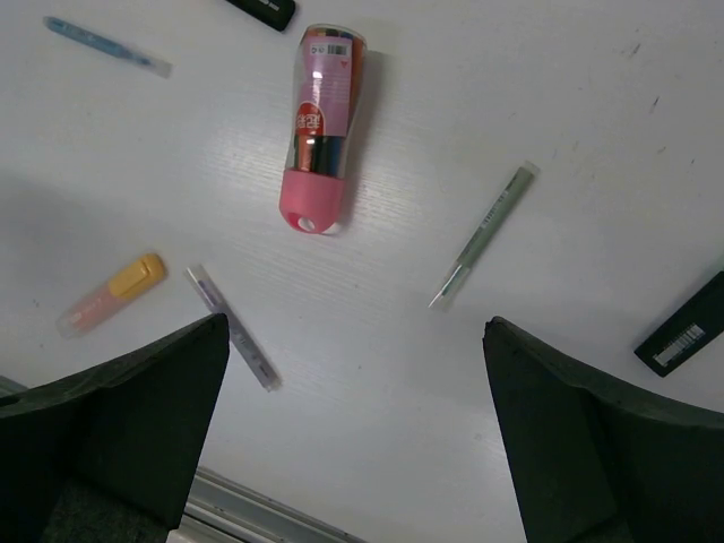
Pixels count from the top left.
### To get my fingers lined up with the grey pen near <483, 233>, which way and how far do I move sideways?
8.1 cm right to line up with the grey pen near <483, 233>.

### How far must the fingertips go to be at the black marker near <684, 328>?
Around 24.1 cm, I'd say.

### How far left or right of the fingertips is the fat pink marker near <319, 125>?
Should be 2.9 cm left.

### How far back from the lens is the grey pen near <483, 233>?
The camera is 30.4 cm from the grey pen near <483, 233>.

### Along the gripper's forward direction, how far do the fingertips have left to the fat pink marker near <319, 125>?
Around 17.5 cm forward.

